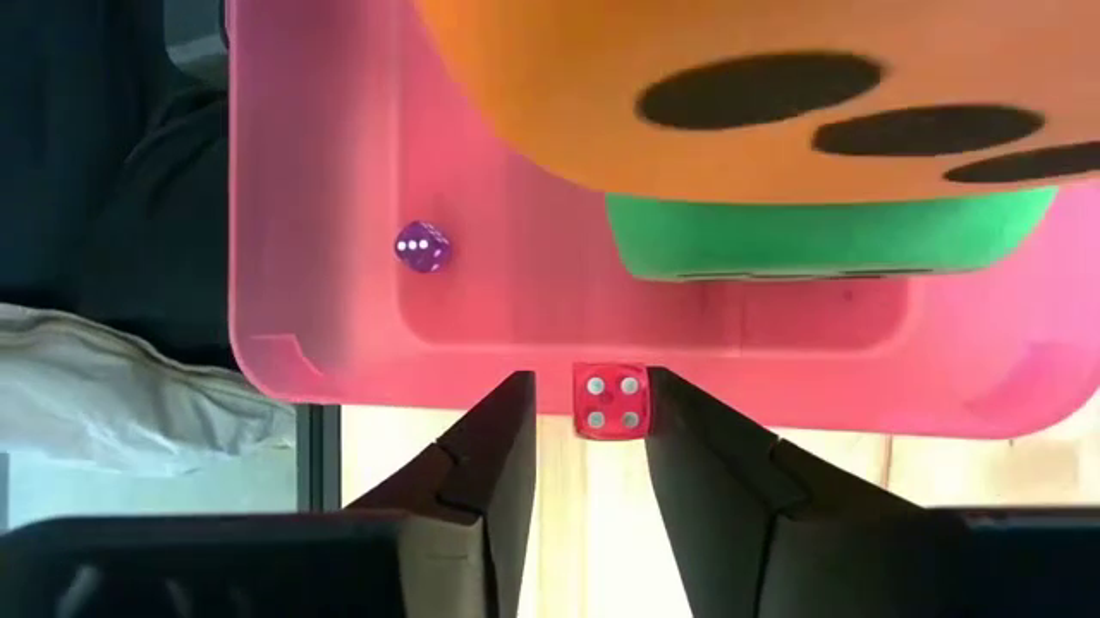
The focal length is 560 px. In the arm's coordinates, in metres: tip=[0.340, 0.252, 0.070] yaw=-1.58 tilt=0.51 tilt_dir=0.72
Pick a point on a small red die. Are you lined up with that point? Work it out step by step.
Small red die: at (609, 385)
Spot straight below the gripper: (600, 402)
Error right in the image ~ 0.004 m
Error up in the image ~ 0.004 m
Image right, in the arm's axes = (cos(yaw), sin(yaw)) = (cos(-1.58), sin(-1.58)) = (-0.009, -1.000)
Image up, in the arm's axes = (-sin(yaw), cos(yaw)) = (1.000, -0.009)
Move = error right * image right + error up * image up = 0.004 * (-0.009, -1.000) + 0.004 * (1.000, -0.009) = (0.004, -0.004) m
New position = tip + move = (0.340, 0.252) + (0.004, -0.004) = (0.344, 0.248) m
Length of the move = sqrt(0.004**2 + (-0.004)**2) = 0.006 m
Lined up (within 0.02 m)? 0.006 < 0.02, so yes
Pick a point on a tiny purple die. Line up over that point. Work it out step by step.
Tiny purple die: at (421, 246)
Spot straight below the gripper: (600, 402)
Error right in the image ~ -0.076 m
Error up in the image ~ 0.040 m
Image right, in the arm's axes = (cos(yaw), sin(yaw)) = (cos(-1.58), sin(-1.58)) = (-0.009, -1.000)
Image up, in the arm's axes = (-sin(yaw), cos(yaw)) = (1.000, -0.009)
Move = error right * image right + error up * image up = -0.076 * (-0.009, -1.000) + 0.040 * (1.000, -0.009) = (0.041, 0.076) m
New position = tip + move = (0.340, 0.252) + (0.041, 0.076) = (0.381, 0.328) m
Length of the move = sqrt(0.041**2 + 0.076**2) = 0.086 m
Lined up before moving (within 0.02 m)? 0.086 >= 0.02, so no
